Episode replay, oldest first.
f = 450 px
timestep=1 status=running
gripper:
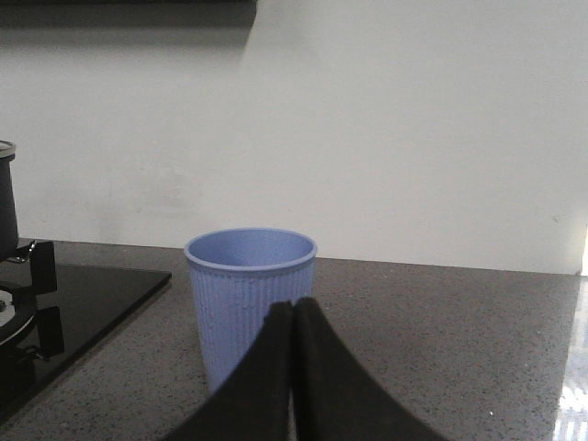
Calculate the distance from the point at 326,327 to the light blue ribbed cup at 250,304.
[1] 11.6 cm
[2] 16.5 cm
2

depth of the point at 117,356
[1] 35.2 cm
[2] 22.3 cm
1

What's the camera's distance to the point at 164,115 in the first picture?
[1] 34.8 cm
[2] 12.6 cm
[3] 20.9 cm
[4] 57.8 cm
4

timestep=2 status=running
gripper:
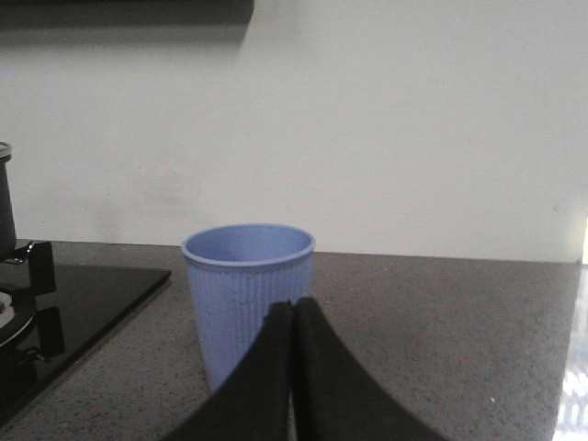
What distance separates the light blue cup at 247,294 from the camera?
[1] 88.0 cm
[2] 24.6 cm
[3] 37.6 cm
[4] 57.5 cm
2

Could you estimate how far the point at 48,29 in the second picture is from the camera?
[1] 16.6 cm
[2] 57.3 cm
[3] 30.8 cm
2

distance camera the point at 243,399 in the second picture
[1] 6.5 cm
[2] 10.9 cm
1

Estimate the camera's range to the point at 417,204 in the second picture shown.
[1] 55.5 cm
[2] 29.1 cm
1

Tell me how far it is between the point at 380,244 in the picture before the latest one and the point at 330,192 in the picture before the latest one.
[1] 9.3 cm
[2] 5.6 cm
1

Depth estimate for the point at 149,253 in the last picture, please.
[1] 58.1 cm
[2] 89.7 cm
1

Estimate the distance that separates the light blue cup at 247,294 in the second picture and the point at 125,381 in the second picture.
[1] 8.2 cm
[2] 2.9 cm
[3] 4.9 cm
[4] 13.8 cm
4

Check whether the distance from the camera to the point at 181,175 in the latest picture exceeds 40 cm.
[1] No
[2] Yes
2

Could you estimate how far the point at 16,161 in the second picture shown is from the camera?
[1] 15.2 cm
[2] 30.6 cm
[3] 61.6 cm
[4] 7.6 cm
3

